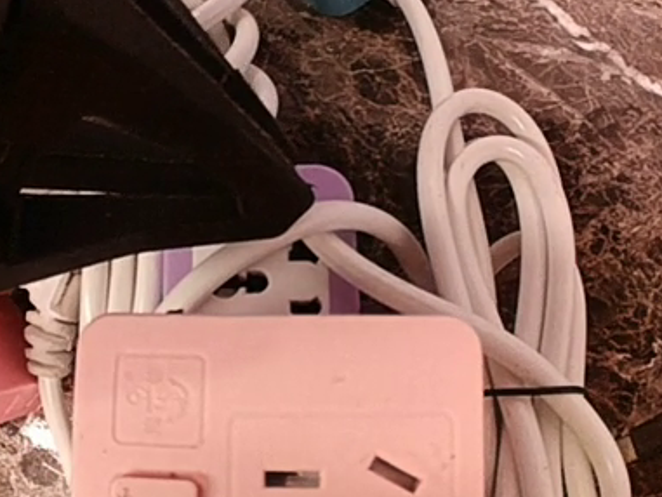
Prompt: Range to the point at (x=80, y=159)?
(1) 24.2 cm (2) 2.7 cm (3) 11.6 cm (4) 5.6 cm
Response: 3

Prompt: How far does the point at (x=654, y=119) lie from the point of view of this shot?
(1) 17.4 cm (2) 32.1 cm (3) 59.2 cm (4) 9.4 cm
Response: 1

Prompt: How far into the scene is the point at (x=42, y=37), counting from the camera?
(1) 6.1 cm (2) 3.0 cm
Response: 1

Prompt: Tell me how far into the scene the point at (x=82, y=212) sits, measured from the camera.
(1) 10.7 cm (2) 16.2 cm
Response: 1

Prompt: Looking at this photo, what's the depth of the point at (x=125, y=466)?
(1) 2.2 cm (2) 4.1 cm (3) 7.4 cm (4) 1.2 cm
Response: 3

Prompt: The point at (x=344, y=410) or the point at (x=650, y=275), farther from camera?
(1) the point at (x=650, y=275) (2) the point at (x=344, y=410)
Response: 1

